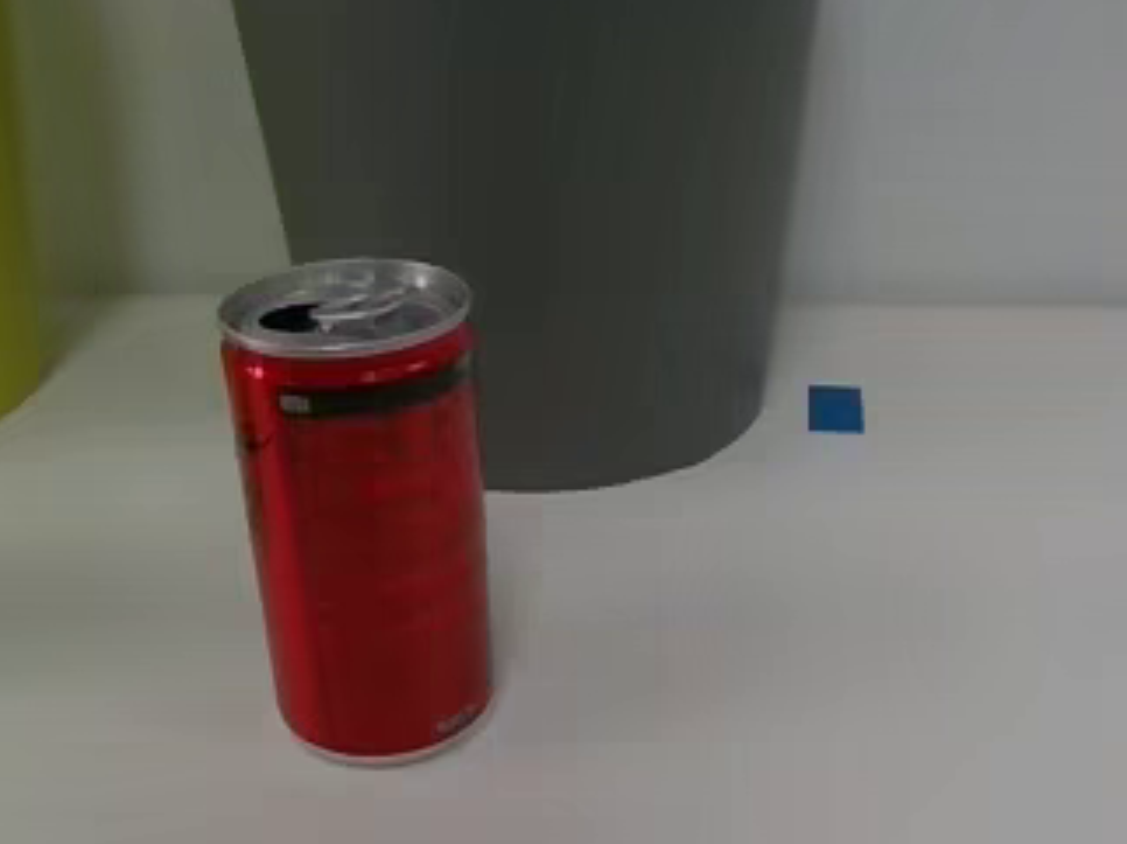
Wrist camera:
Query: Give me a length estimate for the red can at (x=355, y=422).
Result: 11.4 cm
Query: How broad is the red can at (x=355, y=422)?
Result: 5.1 cm
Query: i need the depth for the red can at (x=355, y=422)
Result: 27.4 cm
